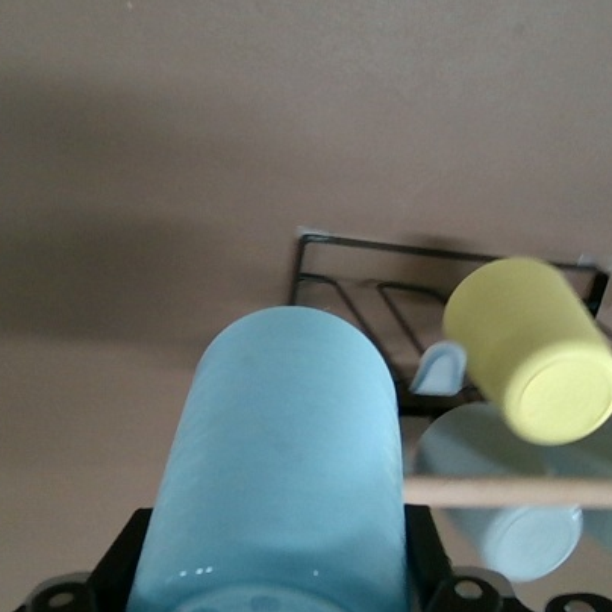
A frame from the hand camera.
- Is the yellow cup at (544, 362) small enough across to fit a 1 inch opening? Write 1 for yes and 0 for no.
- 0
- Please compare the light blue cup at (271, 564) and the yellow cup at (544, 362) and say which is nearer to the camera.
- Closer: the light blue cup
- Guess the length of the yellow cup at (544, 362). Answer in inches.
- 4.0 inches.
- What's the camera depth reading for the rack at (393, 288)? Answer in inches.
- 16.3 inches, roughly.
